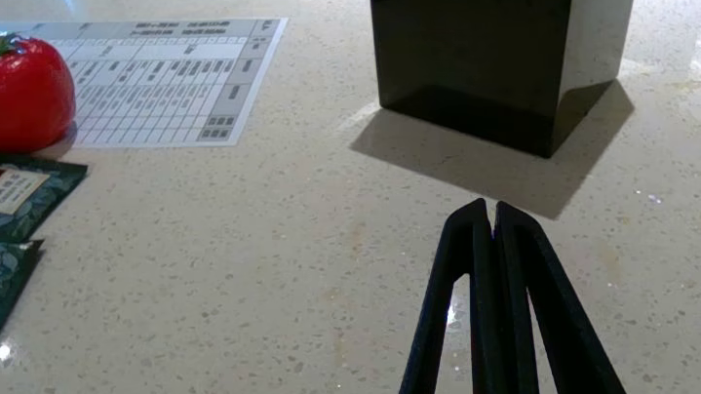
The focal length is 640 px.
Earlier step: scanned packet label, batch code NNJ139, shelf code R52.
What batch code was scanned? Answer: NNJ139
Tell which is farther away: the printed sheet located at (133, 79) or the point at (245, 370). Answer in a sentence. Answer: Of the printed sheet located at (133, 79) and the point at (245, 370), the more remote from the camera is the printed sheet located at (133, 79).
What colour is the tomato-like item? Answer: Bright red
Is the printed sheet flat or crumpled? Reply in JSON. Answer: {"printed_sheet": "flat"}
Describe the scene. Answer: A black gripper reaches over a pale speckled countertop, with a dark box-shaped object standing beyond it and casting a shadow. On the left are a round fruit or vegetable with a green top, a paper printed with a table, and dark green packets partly out of view.
